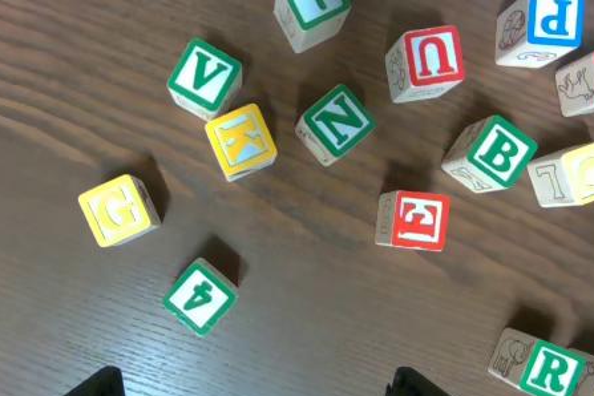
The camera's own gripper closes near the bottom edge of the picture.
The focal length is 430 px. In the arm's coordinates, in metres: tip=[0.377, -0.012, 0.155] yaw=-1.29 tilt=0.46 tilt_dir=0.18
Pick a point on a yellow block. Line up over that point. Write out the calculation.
Yellow block: at (590, 164)
Spot straight below the gripper: (238, 304)
Gap right in the image ≈ 0.190 m
Gap up in the image ≈ 0.077 m
Image right, in the arm's axes = (cos(yaw), sin(yaw)) = (cos(-1.29), sin(-1.29)) = (0.277, -0.961)
Image up, in the arm's axes = (-sin(yaw), cos(yaw)) = (0.961, 0.277)
Move = gap right × image right + gap up × image up = 0.190 × (0.277, -0.961) + 0.077 × (0.961, 0.277) = (0.127, -0.161) m
Target = tip + move = (0.377, -0.012) + (0.127, -0.161) = (0.504, -0.173) m
Length of the move = √(0.127² + (-0.161)²) = 0.205 m
Already lined up (within 0.02 m)? 0.205 ≥ 0.02, so no
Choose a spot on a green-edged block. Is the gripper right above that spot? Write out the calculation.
Green-edged block: at (201, 298)
Spot straight below the gripper: (238, 304)
Gap right in the image ≈ -0.020 m
Gap up in the image ≈ 0.003 m
Image right, in the arm's axes = (cos(yaw), sin(yaw)) = (cos(-1.29), sin(-1.29)) = (0.277, -0.961)
Image up, in the arm's axes = (-sin(yaw), cos(yaw)) = (0.961, 0.277)
Move = gap right × image right + gap up × image up = -0.020 × (0.277, -0.961) + 0.003 × (0.961, 0.277) = (-0.003, 0.020) m
Target = tip + move = (0.377, -0.012) + (-0.003, 0.020) = (0.374, 0.008) m
Length of the move = √((-0.003)² + 0.020²) = 0.02022 m
Lined up (within 0.02 m)? 0.02022 ≥ 0.02, so no
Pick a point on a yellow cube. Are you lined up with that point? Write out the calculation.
Yellow cube: at (239, 134)
Spot straight below the gripper: (238, 304)
Gap right in the image ≈ 0.000 m
Gap up in the image ≈ 0.089 m
Image right, in the arm's axes = (cos(yaw), sin(yaw)) = (cos(-1.29), sin(-1.29)) = (0.277, -0.961)
Image up, in the arm's axes = (-sin(yaw), cos(yaw)) = (0.961, 0.277)
Move = gap right × image right + gap up × image up = 0.000 × (0.277, -0.961) + 0.089 × (0.961, 0.277) = (0.086, 0.025) m
Target = tip + move = (0.377, -0.012) + (0.086, 0.025) = (0.463, 0.013) m
Length of the move = √(0.086² + 0.025²) = 0.090 m
Lined up (within 0.02 m)? 0.090 ≥ 0.02, so no
